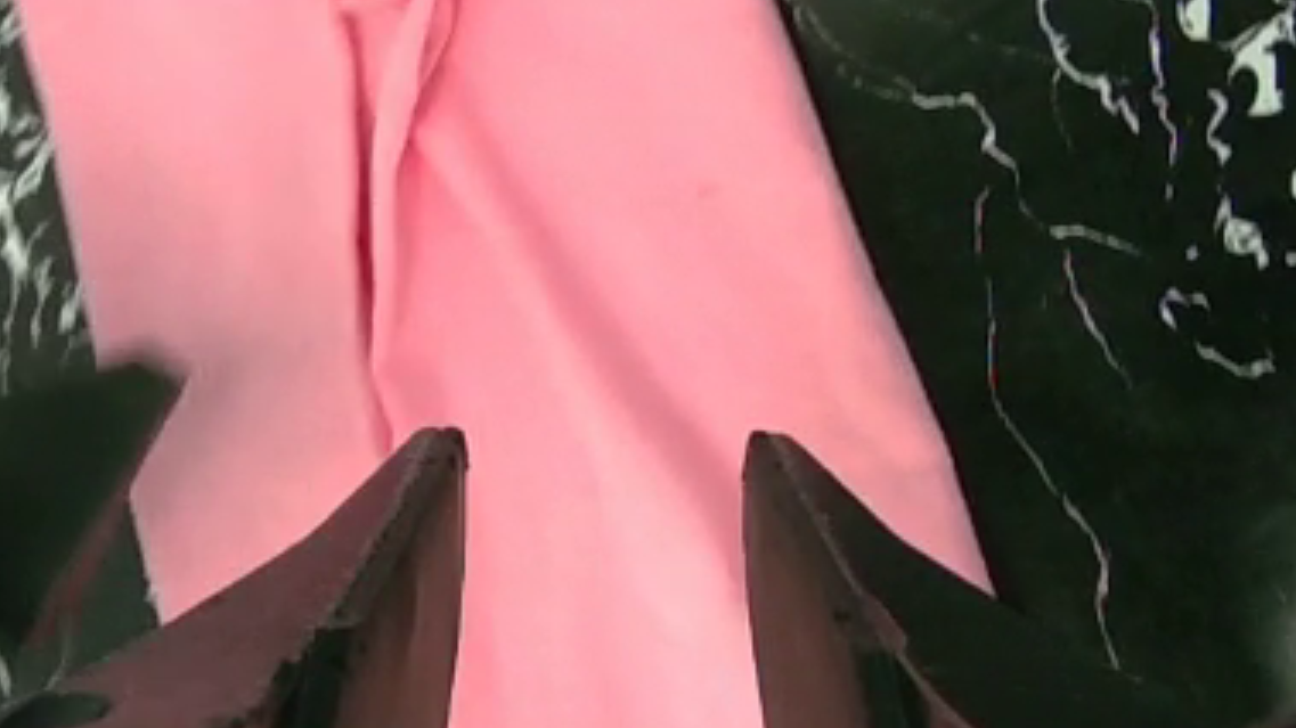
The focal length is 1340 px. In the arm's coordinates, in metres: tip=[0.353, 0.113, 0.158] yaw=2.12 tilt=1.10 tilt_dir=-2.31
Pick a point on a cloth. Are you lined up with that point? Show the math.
Cloth: at (432, 117)
Where the gripper would land, going straight down: (939, 486)
Error right in the image ≈ -0.115 m
Error up in the image ≈ 0.089 m
Image right, in the arm's axes = (cos(yaw), sin(yaw)) = (cos(2.12), sin(2.12)) = (-0.522, 0.853)
Image up, in the arm's axes = (-sin(yaw), cos(yaw)) = (-0.853, -0.522)
Move = error right × image right + error up × image up = -0.115 × (-0.522, 0.853) + 0.089 × (-0.853, -0.522) = (-0.016, -0.145) m
Goal = tip + move = (0.353, 0.113) + (-0.016, -0.145) = (0.337, -0.032) m
Length of the move = √((-0.016)² + (-0.145)²) = 0.146 m
Lined up (within 0.02 m)? 0.146 ≥ 0.02, so no
